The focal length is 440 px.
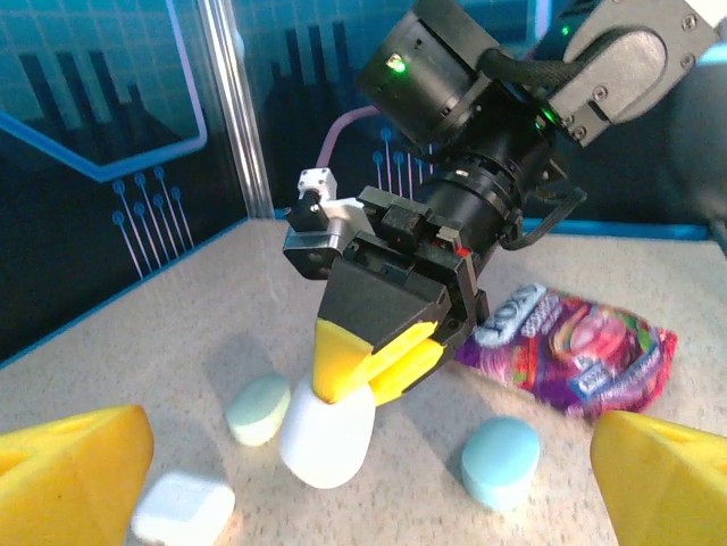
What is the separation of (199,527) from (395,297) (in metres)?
0.184

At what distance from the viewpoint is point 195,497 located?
27.1cm

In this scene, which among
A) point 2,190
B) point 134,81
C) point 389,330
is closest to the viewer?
point 389,330

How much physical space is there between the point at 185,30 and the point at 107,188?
290 mm

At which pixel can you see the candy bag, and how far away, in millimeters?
(574, 347), 333 millimeters

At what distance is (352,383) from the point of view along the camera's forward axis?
0.683 feet

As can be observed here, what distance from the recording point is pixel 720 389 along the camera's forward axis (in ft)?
1.073

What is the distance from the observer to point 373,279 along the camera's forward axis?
0.221 m

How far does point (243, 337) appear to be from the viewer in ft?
1.530

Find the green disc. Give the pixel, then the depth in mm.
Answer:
(257,410), 331 mm

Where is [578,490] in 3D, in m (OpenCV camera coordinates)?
(0.132, 0.134, 0.269)

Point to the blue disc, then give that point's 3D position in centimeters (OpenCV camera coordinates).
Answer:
(500, 461), at (8.3, 11.4, 26.6)

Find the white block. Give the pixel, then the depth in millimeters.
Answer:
(182, 509), 265 millimeters

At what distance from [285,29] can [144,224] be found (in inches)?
14.94

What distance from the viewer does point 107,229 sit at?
0.604 meters

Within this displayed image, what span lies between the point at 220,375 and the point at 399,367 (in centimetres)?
23.6

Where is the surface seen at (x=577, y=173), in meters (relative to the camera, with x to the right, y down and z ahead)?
(0.306, -0.141, 0.628)

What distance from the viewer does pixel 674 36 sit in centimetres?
21.1

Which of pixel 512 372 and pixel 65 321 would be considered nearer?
pixel 512 372

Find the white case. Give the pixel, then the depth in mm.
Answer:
(327, 438), 200 mm

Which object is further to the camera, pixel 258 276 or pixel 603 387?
pixel 258 276

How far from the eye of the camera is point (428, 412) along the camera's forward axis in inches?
13.49
